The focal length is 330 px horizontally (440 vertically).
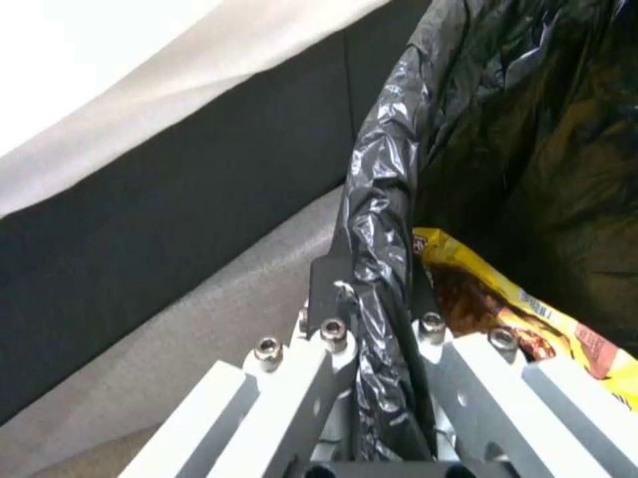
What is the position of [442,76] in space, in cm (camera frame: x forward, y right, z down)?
(12.6, 4.9, -4.9)

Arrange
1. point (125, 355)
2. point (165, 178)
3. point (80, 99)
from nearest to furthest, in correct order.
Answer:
1. point (80, 99)
2. point (165, 178)
3. point (125, 355)

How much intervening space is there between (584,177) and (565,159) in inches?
0.64

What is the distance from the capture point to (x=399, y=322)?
97mm

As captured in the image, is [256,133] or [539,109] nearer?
[539,109]

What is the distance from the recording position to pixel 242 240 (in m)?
0.325

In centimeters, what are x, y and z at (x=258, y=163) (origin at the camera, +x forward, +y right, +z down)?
(29.9, -5.4, -5.5)

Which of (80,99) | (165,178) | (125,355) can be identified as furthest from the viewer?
(125,355)

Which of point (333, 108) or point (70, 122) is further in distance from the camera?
point (333, 108)

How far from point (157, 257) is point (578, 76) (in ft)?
1.036

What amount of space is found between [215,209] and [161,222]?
0.046m

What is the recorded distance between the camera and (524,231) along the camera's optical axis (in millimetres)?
233

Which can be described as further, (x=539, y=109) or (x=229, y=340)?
(x=229, y=340)

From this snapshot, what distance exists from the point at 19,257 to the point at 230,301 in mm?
169

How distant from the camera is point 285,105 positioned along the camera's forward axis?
11.35 inches

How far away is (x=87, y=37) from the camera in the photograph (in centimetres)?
14.6

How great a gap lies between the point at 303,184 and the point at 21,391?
0.286 metres

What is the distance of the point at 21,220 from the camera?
8.51 inches

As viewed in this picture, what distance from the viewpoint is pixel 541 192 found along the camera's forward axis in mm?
215

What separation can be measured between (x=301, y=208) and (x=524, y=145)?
0.209 m

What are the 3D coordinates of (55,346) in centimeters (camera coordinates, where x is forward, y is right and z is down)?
(27.2, -22.4, 6.7)

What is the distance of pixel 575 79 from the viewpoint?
175 mm

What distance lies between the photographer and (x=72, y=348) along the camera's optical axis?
0.921 ft
